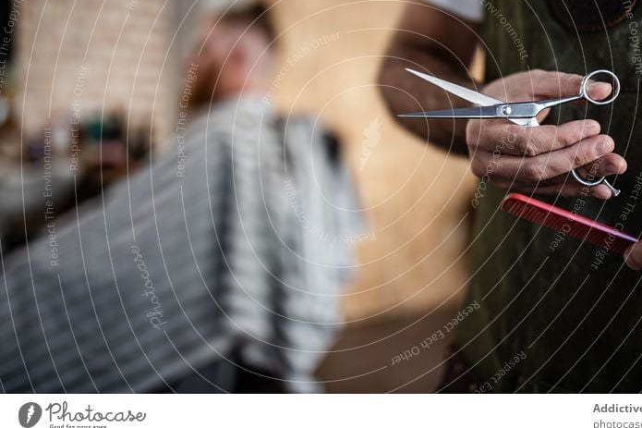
Is the silver scissors at (x=514, y=108) bigger than the scissor blade at (x=458, y=90), or the other way around?
=> The silver scissors, at its longest.
